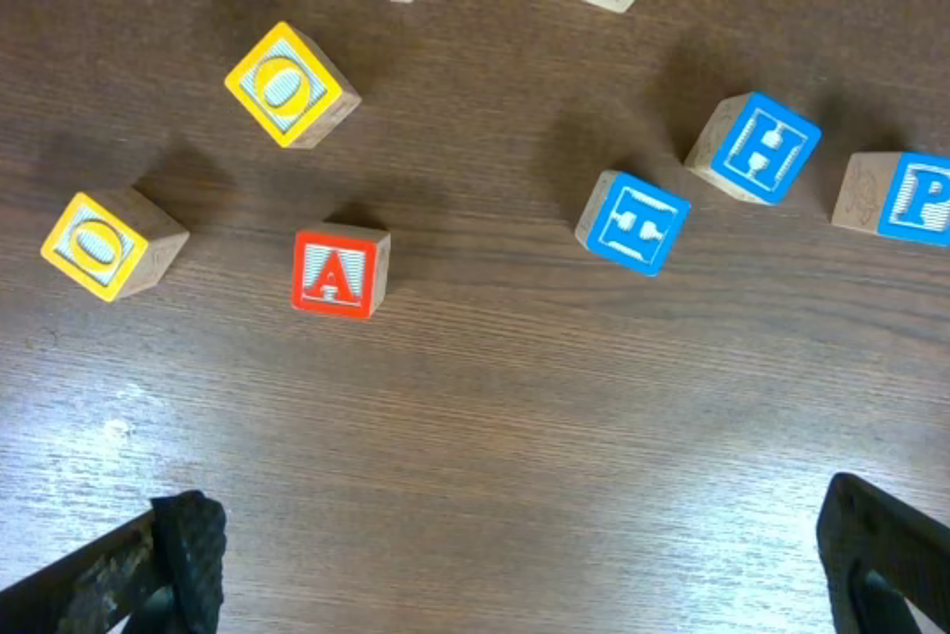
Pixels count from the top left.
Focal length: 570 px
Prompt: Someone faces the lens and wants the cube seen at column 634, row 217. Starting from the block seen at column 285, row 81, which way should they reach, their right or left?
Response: left

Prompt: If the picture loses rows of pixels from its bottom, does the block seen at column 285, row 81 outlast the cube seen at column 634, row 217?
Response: yes

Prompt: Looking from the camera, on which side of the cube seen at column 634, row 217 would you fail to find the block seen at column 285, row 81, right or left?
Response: right

